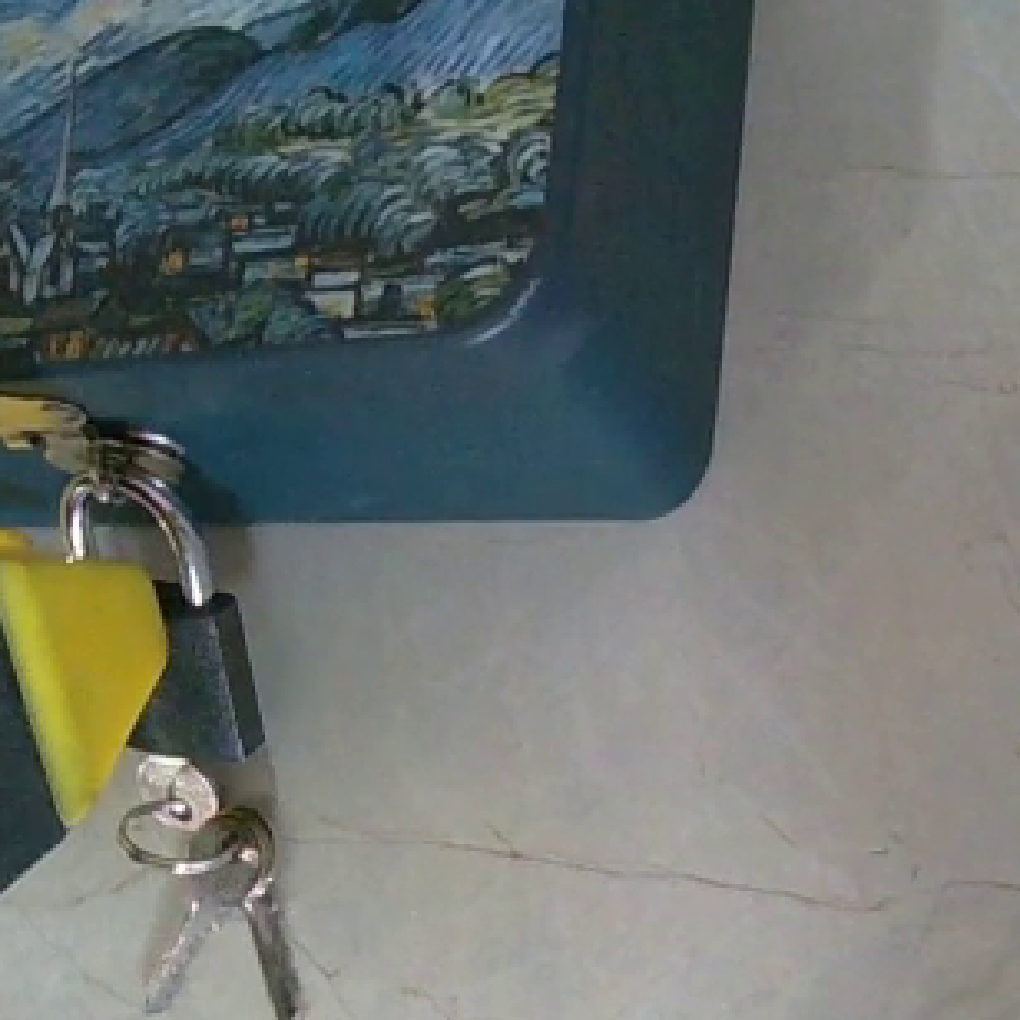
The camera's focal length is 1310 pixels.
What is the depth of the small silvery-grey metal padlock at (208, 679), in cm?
23.3
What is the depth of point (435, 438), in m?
0.18
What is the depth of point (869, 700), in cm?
20.0
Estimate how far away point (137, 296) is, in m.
0.17
